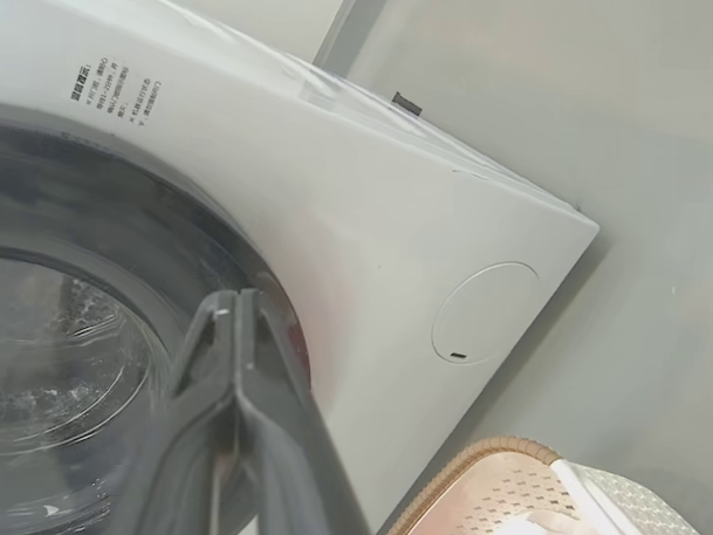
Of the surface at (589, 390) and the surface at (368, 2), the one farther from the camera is the surface at (368, 2).
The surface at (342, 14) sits 100.7 cm from the camera.
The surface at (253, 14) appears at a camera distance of 94.4 cm.
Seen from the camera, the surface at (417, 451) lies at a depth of 61.8 cm.
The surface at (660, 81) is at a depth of 59.4 cm.
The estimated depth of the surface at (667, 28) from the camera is 60.2 cm.
